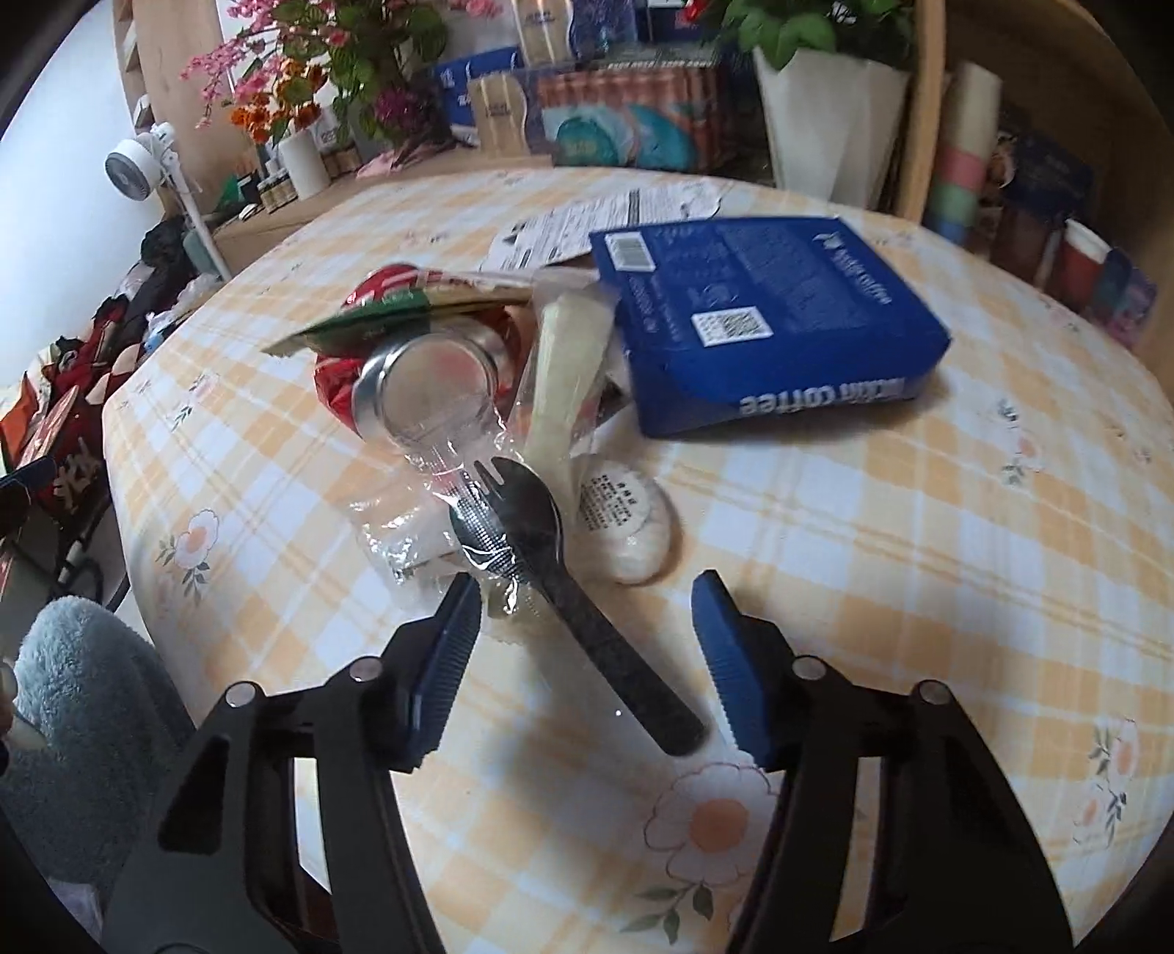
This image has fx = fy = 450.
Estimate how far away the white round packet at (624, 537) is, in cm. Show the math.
Real size: about 4.2 cm
Edge pixels: (624, 585), (625, 464)
Size in the image = sqrt((625 - 624)^2 + (585 - 464)^2) = 121 px
Depth = focal length * real size / size in the image = 450 * 4.2 / 121 = 15.6 cm
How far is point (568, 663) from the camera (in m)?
0.13
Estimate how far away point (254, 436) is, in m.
0.22
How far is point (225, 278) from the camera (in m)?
1.15
